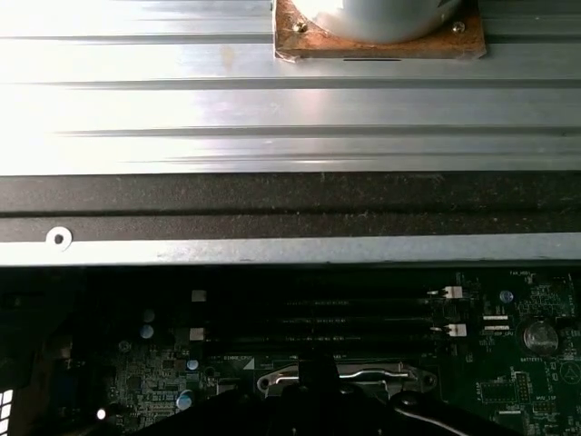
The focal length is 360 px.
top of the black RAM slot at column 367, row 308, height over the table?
2.4 centimeters
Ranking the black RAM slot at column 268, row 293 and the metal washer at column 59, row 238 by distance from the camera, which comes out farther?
the black RAM slot
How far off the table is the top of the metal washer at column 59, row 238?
16.8 centimeters
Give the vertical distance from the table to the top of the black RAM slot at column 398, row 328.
2.1 centimeters
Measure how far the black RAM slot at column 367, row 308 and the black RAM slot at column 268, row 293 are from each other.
5.9 centimeters
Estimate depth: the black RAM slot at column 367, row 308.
21.3 centimeters
